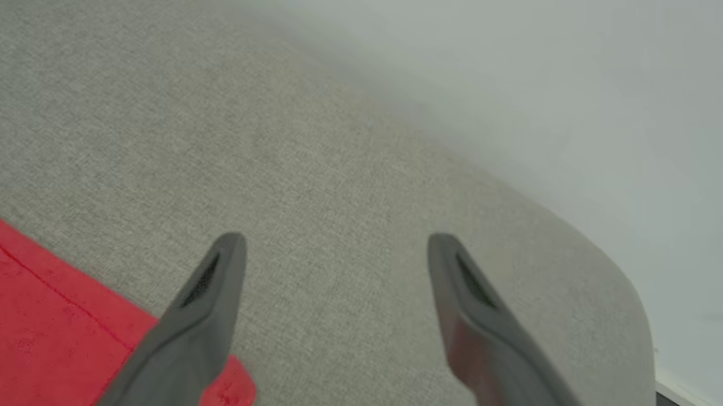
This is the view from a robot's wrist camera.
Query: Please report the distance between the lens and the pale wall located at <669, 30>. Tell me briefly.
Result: Close to 40.6 cm.
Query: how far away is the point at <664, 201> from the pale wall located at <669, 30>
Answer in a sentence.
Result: They're about 19.5 cm apart.
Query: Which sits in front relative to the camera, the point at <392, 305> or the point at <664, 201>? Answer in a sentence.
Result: The point at <392, 305> is nearer the lens.
